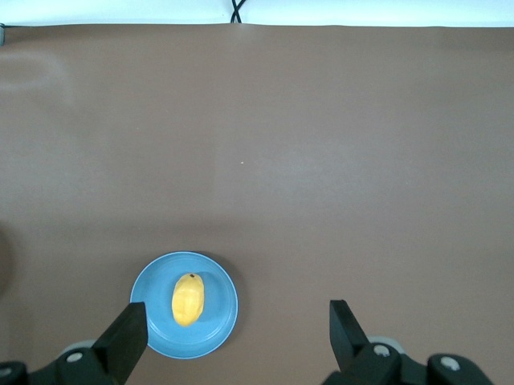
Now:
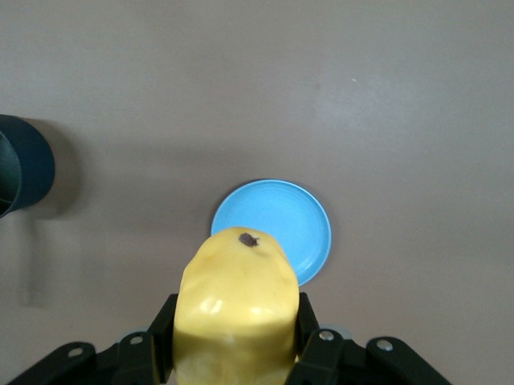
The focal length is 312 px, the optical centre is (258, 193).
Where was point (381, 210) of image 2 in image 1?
[283, 270]
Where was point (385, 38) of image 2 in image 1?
[262, 129]
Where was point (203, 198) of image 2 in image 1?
[124, 273]
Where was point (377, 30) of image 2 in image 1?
[254, 124]
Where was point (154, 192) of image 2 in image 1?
[80, 272]
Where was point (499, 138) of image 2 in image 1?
[369, 198]
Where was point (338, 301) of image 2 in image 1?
[257, 362]
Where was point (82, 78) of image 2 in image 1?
[17, 179]
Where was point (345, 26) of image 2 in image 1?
[229, 123]
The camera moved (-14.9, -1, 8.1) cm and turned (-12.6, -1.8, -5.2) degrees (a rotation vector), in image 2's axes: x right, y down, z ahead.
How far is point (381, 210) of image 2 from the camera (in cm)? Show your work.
Match in image 1: (283, 270)
Lens distortion: small
With the camera's turn undone = (283, 270) rotated by (12.6, 1.8, 5.2) degrees = (288, 202)
Parallax in x = 288 - 381 = -93 px
Pixels from centre = 288 - 258 = 30 px
Depth = (focal length * move right - pixels from centre * move ahead) / parallax = (312 * (-14.9) - 30 * 8.1) / (-93) = (-4648.8 - 243) / (-93) = -4891.8 / (-93) = 52.6 cm
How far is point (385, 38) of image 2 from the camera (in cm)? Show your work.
Match in image 1: (262, 129)
Lens distortion: small
With the camera's turn undone = (262, 129) rotated by (12.6, 1.8, 5.2) degrees = (282, 54)
Parallax in x = 282 - 385 = -103 px
Pixels from centre = 282 - 258 = 24 px
Depth = (focal length * move right - pixels from centre * move ahead) / parallax = (312 * (-14.9) - 24 * 8.1) / (-103) = (-4648.8 - 194.4) / (-103) = -4843.2 / (-103) = 47.0 cm
